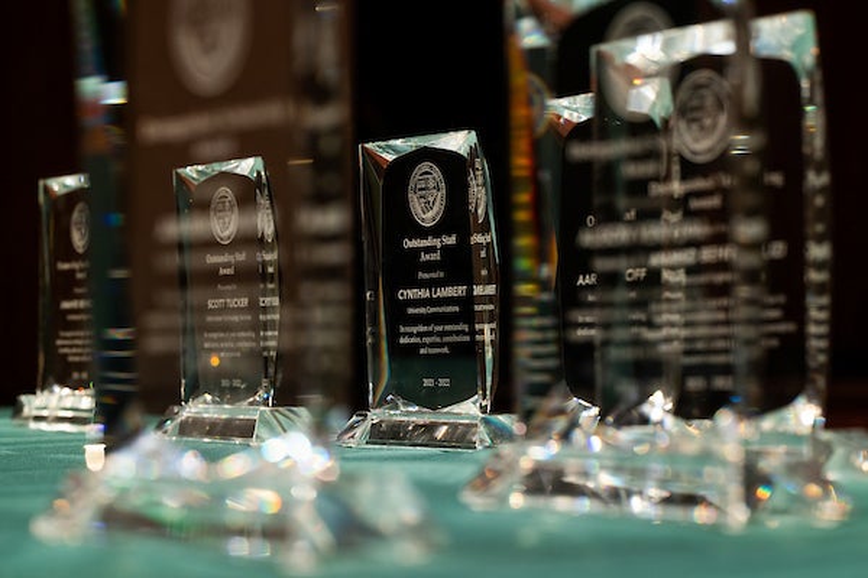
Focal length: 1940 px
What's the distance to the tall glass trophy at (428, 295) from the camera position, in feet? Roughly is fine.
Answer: 4
